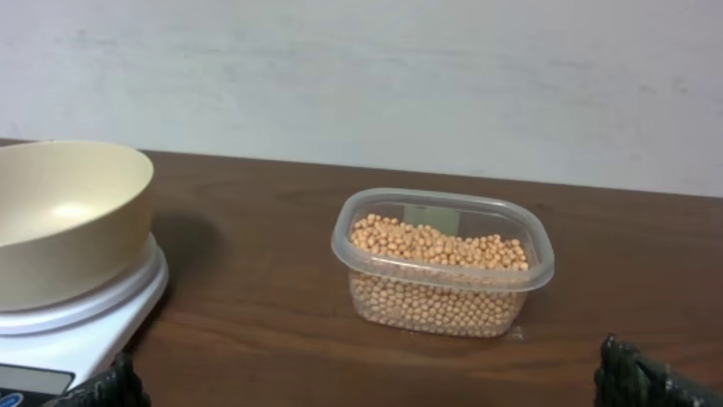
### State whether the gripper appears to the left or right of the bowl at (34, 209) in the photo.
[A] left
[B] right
B

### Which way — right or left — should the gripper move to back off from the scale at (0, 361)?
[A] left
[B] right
B

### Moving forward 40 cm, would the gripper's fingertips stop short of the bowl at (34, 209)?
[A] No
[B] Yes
A

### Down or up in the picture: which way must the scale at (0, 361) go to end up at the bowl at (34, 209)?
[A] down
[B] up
B

